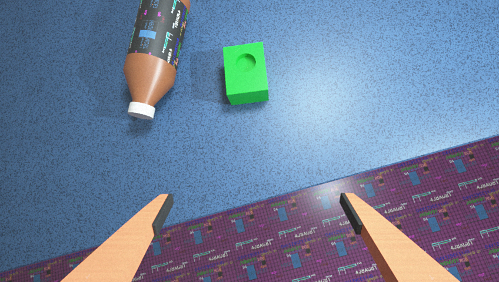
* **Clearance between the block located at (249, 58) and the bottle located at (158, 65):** 2.4 inches
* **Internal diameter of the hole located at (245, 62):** 1.0 inches
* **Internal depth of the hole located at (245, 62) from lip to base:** 0.3 inches
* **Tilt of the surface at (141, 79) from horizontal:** 31 degrees
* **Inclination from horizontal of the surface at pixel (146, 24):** 1 degree
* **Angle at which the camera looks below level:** 77 degrees
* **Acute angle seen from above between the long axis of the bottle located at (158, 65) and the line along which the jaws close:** 81 degrees
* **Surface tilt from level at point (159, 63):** 45 degrees
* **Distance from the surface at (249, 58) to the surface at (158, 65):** 4.4 inches
